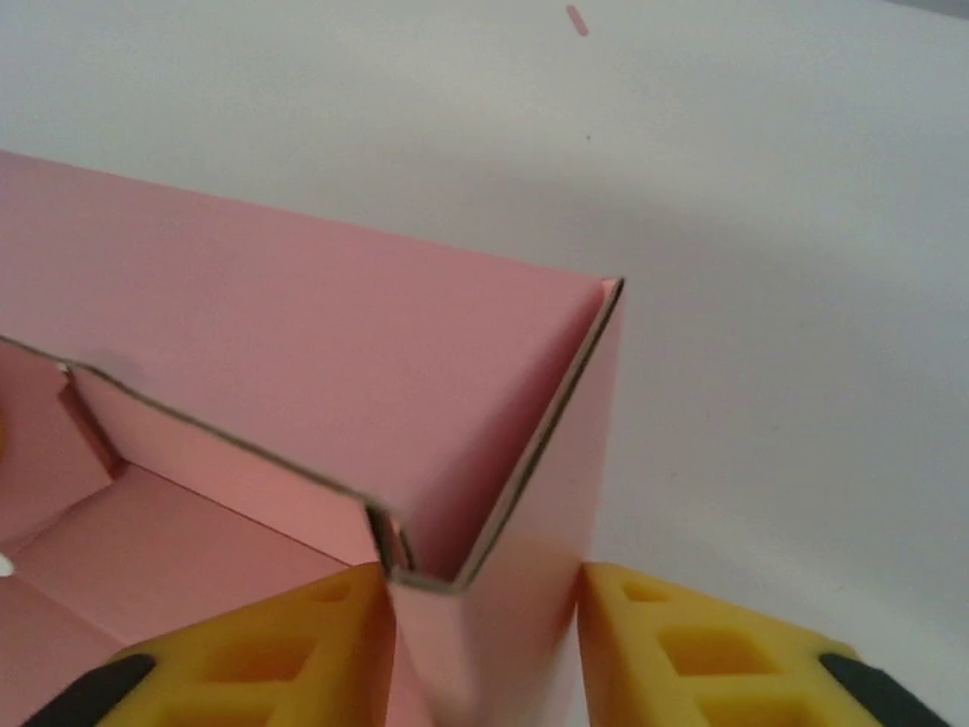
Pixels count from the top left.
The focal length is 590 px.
The arm's lateral step to align the jaws with the paper box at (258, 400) is 3.4 centimetres left.
In the gripper frame, the paper box's up/down displacement from the approach line is 3.1 centimetres up.
The axial distance from the jaws to the paper box is 0.6 centimetres.
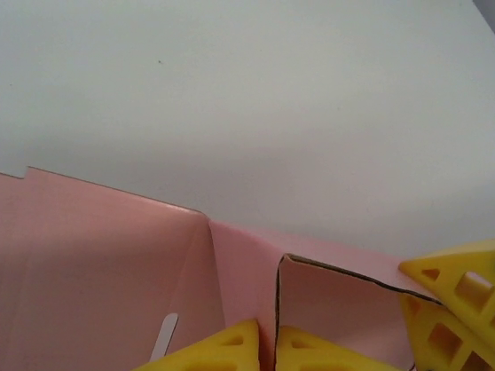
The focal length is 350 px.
The arm's lateral step to align the jaws with the paper box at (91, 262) is 10.4 centimetres left.
The axial distance from the jaws to the paper box is 9.4 centimetres.
